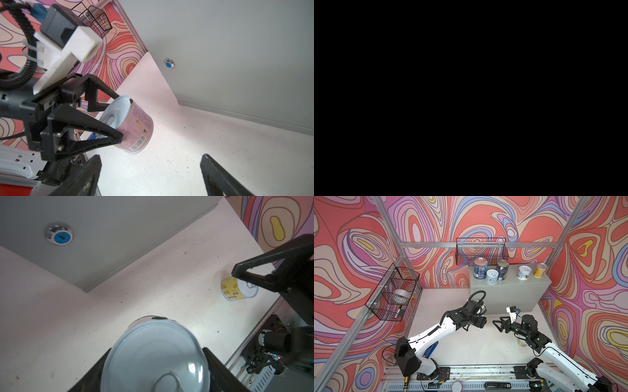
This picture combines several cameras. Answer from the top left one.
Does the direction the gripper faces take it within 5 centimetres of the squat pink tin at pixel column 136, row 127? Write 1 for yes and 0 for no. 1
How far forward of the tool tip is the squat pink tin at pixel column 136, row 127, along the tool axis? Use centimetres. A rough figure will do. Estimated 6 centimetres.
